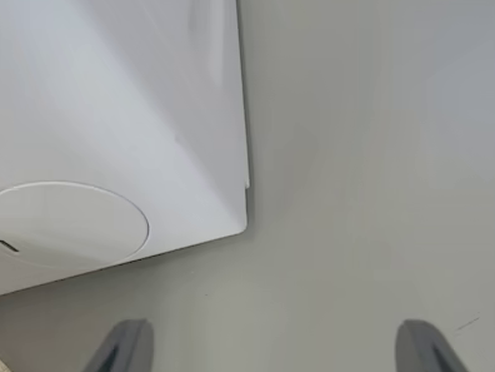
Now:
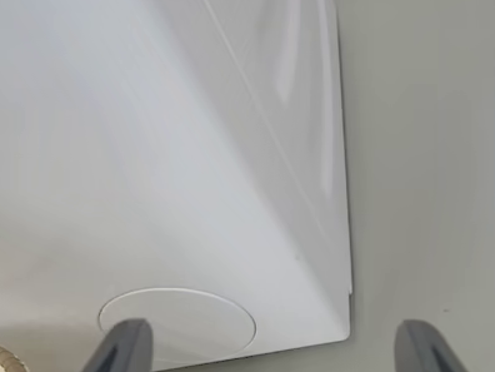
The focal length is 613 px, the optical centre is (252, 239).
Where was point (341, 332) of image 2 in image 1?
[239, 225]
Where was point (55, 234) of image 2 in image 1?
out of view
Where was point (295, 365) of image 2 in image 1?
[198, 262]
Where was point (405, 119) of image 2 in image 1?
[303, 7]
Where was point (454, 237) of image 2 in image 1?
[352, 123]
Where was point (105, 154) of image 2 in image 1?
out of view
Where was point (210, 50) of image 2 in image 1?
out of view
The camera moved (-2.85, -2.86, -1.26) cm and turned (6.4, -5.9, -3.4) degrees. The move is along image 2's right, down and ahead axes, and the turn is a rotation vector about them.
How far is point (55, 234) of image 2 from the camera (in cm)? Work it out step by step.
Same point in image 1: out of view, so can't triangulate
Depth ≈ 34.3 cm
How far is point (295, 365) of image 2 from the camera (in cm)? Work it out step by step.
Same point in image 1: (198, 262)
Lens distortion: small
Without the rotation = (198, 262) rotated by (-6.4, 5.9, 3.4) degrees = (258, 330)
Shift in x = 258 - 295 = -37 px
Pixels from centre = 258 - 252 = 6 px
Depth = (focal length * move right - pixels from centre * move ahead) / shift = (613 * (-2.85) - 6 * (-1.26)) / (-37) = (-1747.05 - (-7.56)) / (-37) = -1739.49 / (-37) = 47.0 cm
